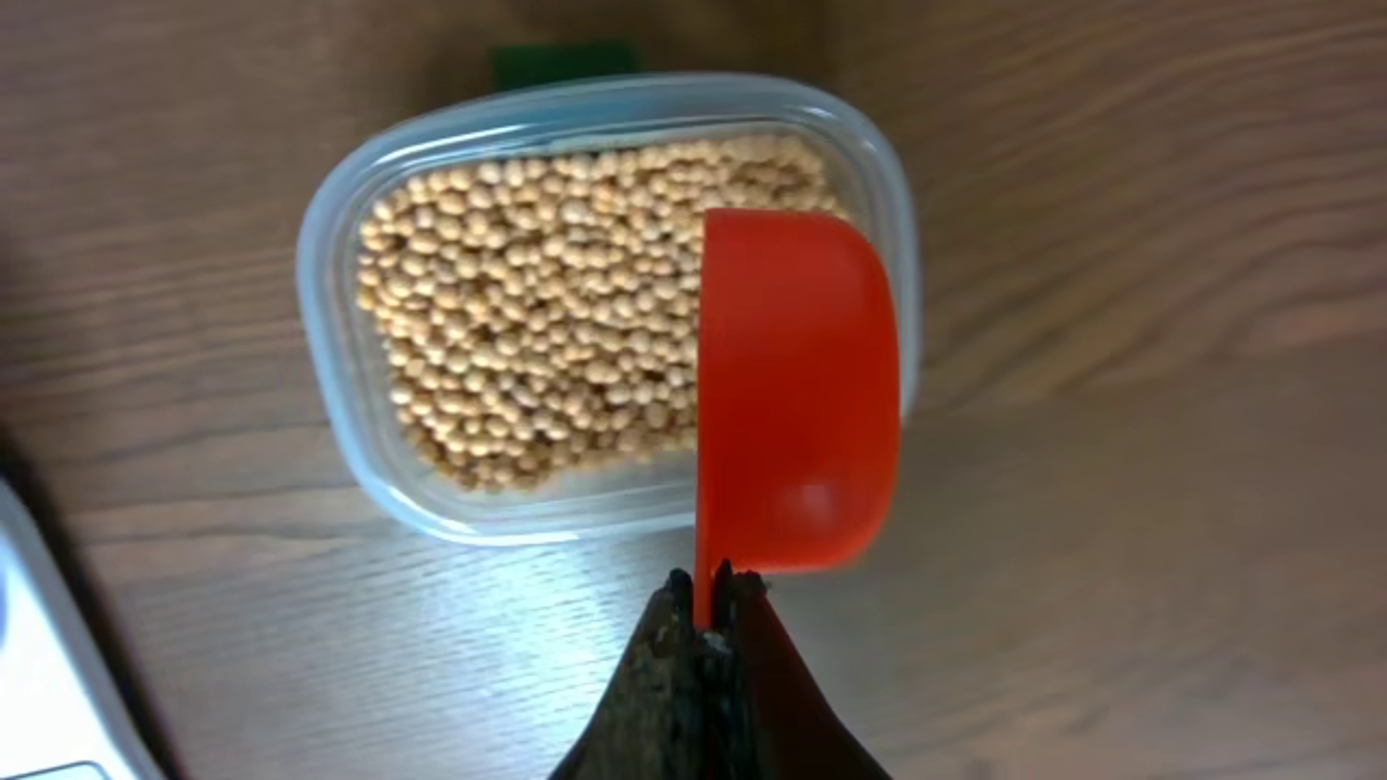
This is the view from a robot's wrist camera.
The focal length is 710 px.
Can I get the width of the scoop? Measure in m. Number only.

0.029

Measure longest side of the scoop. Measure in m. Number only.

0.054

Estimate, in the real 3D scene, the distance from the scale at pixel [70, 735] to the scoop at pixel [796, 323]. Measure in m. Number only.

0.313

